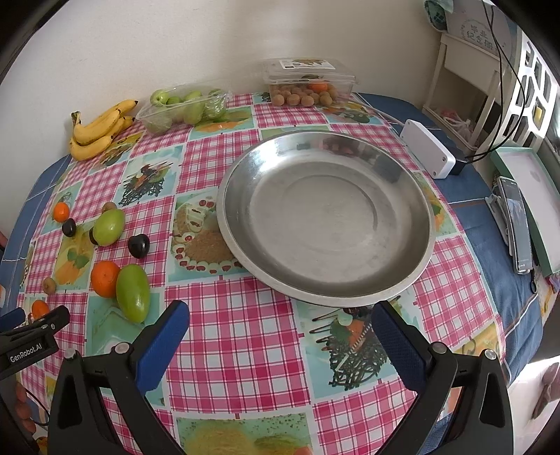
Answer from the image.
Let me know the depth of the surface at (x=368, y=267). A rough figure will do. Tell me briefly. -> About 8 inches.
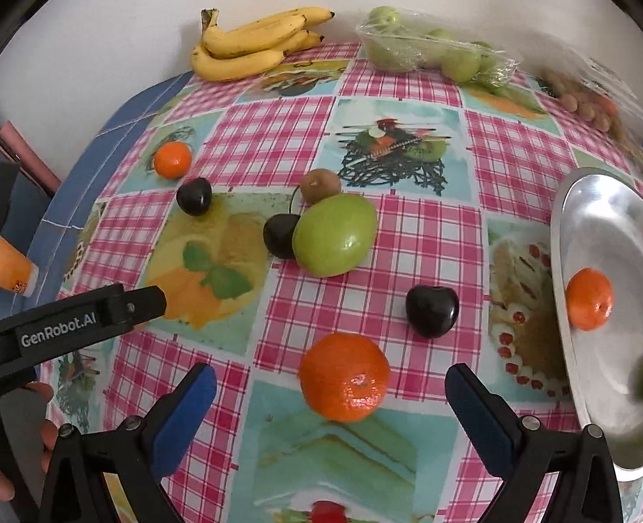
Let me know the depth of the surface at (x=451, y=194). A rough figure will do. Tell me briefly. -> About 7 inches.
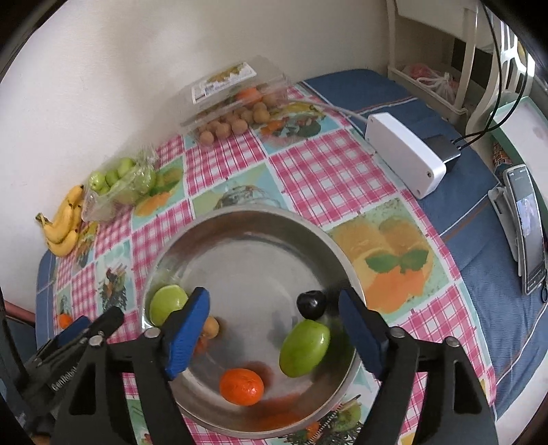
Let me know the depth of the surface at (x=142, y=77). A rough figure will do. Tell me briefly. -> About 10 inches.
